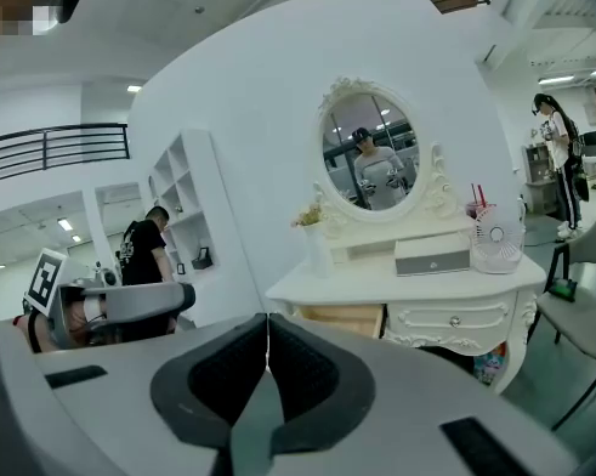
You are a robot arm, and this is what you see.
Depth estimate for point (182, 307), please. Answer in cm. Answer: About 14.1 cm.
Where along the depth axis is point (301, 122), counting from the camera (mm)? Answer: Around 912 mm.
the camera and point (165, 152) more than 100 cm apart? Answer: yes
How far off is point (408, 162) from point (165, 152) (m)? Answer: About 1.778 m, straight-line.
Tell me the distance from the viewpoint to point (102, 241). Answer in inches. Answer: Depth: 75.2 in.
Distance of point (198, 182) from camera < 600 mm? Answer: no
